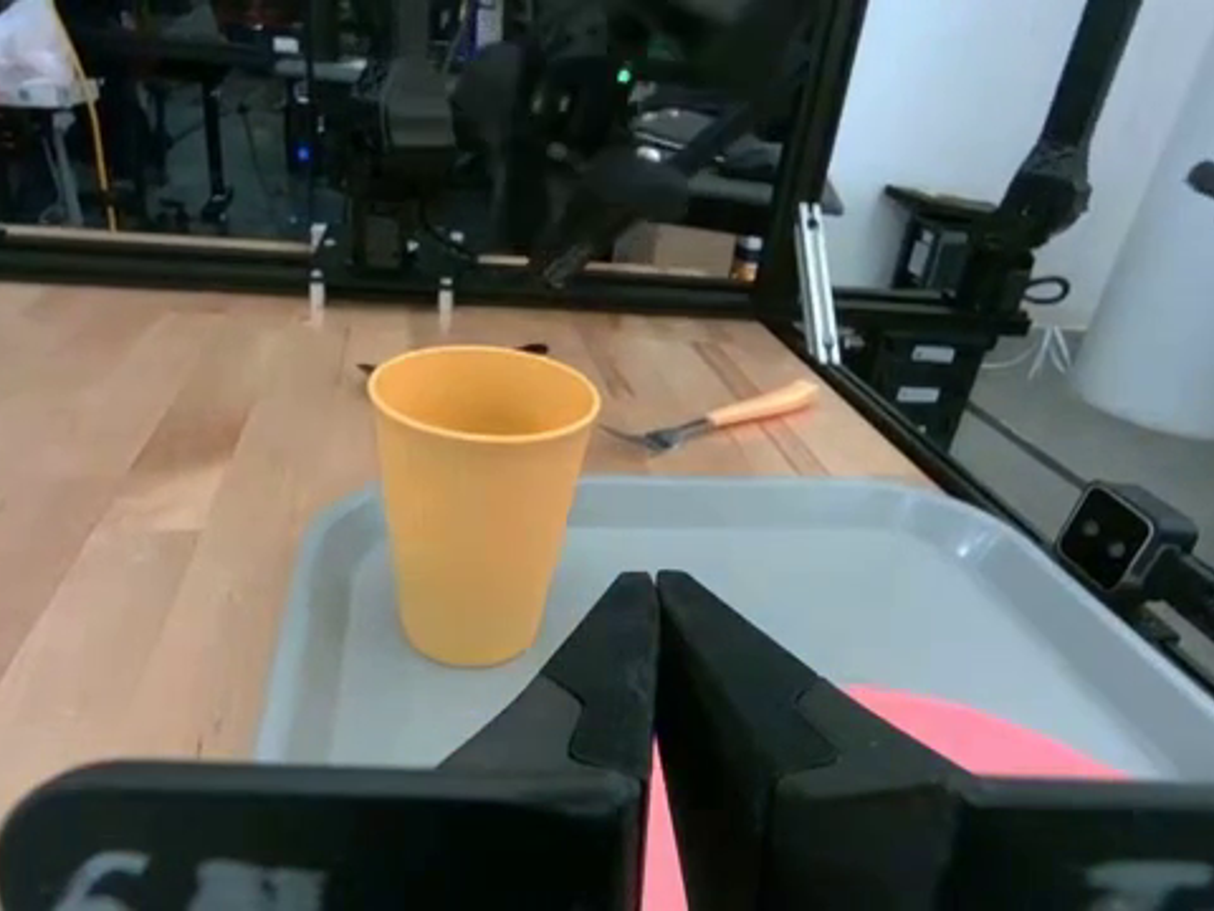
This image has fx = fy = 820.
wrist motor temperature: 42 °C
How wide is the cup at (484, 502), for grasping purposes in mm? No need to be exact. 70 millimetres.
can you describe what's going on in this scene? a black gripper is reaching over a grey tray that holds a yellow-orange cup and something flat and pink. the tray sits on a wooden table, with a fork with an orange handle lying behind it. in the background there's a black frame, other robot gear and a white wall.
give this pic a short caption robot gripper over a table setting
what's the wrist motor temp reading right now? the wrist motor is at 42 °c.
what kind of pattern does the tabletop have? wood grain in planks
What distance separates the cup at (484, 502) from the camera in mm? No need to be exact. 276 millimetres.
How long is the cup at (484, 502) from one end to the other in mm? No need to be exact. 123 millimetres.
